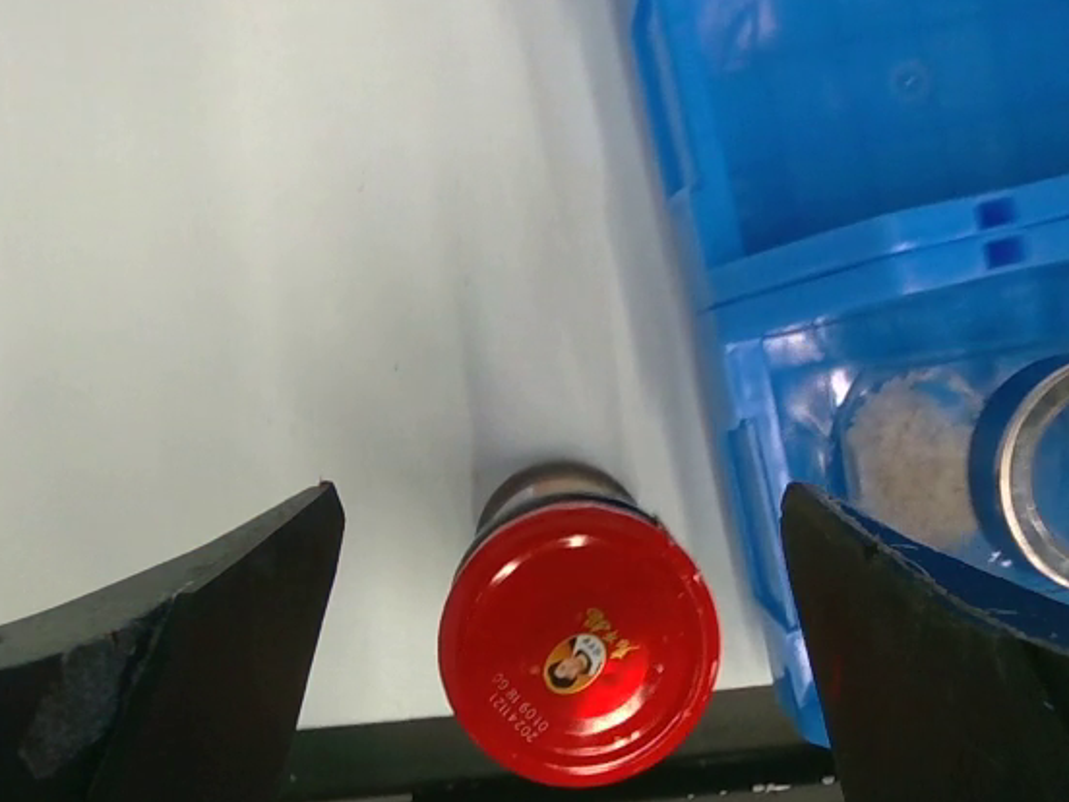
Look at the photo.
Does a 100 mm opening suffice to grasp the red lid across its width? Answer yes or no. Yes.
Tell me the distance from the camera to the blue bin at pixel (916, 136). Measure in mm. Approx. 309 mm.
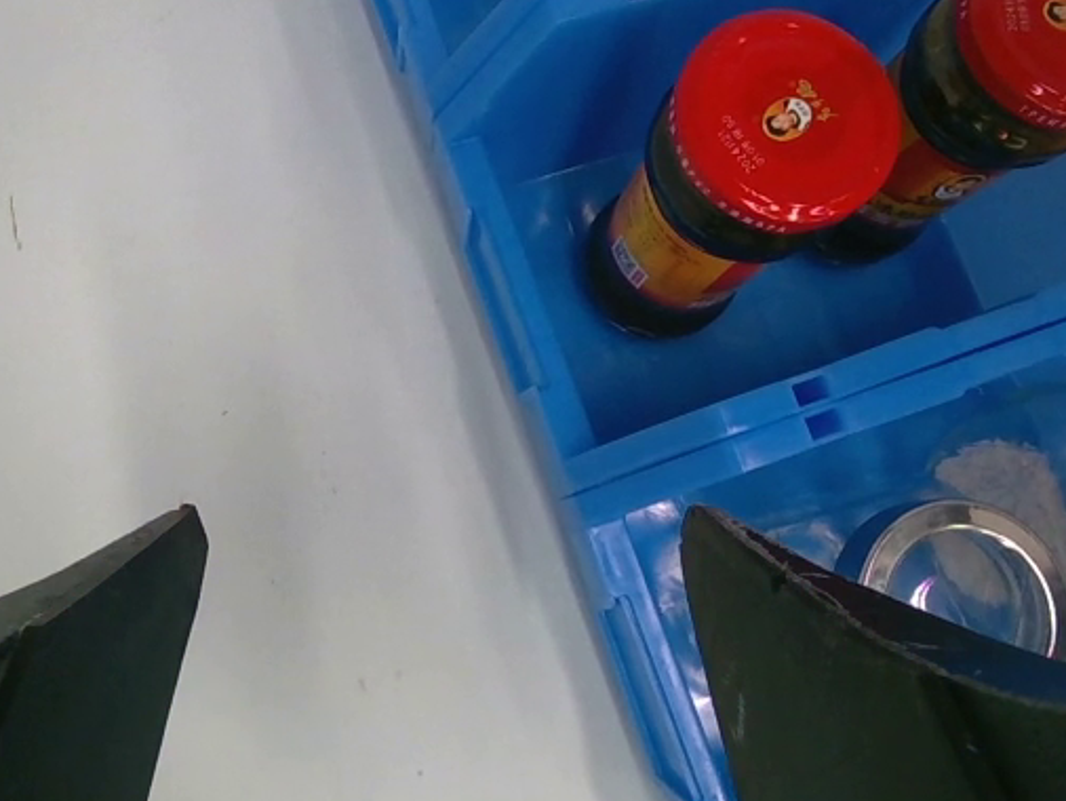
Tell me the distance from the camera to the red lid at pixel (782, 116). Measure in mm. Approx. 233 mm.
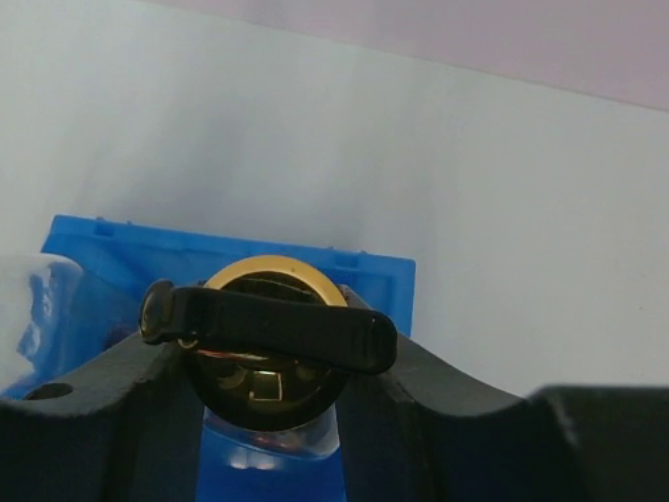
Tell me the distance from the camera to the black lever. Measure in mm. Approx. 84 mm.
